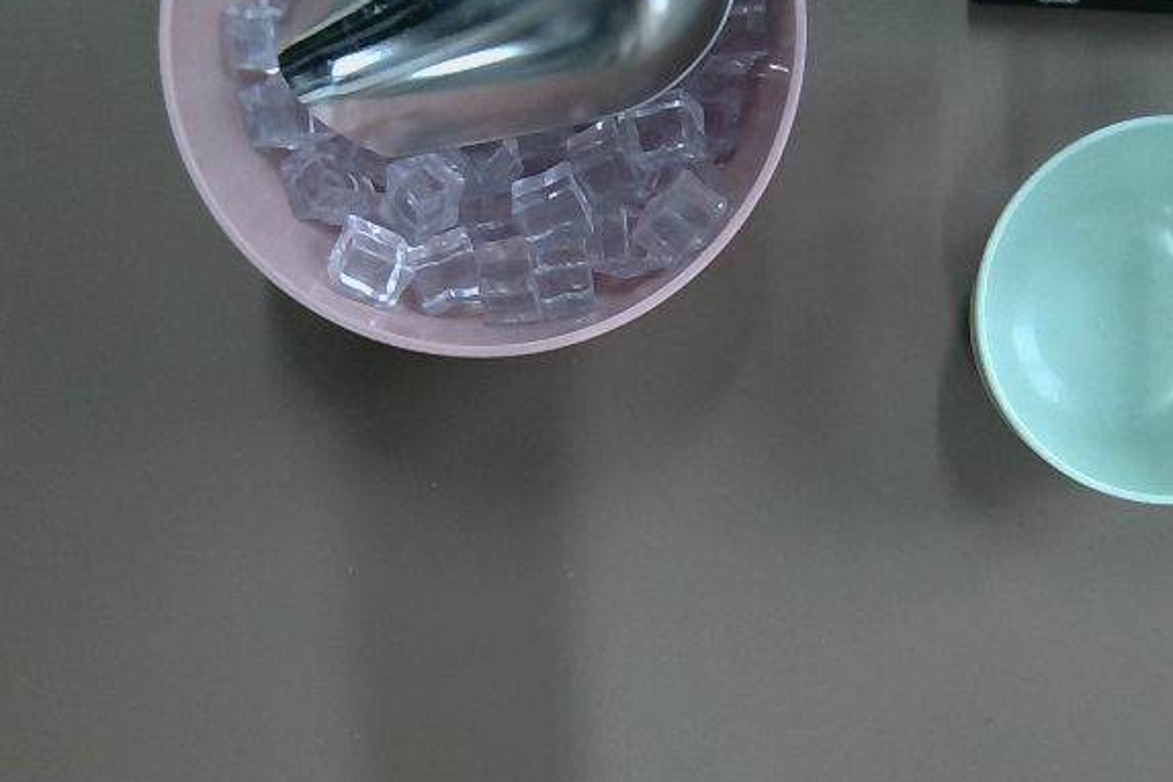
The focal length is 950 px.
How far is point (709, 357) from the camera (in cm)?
38.3
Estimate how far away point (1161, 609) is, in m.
0.38
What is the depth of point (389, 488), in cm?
38.5
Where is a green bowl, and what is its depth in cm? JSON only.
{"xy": [1143, 287], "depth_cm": 36.8}
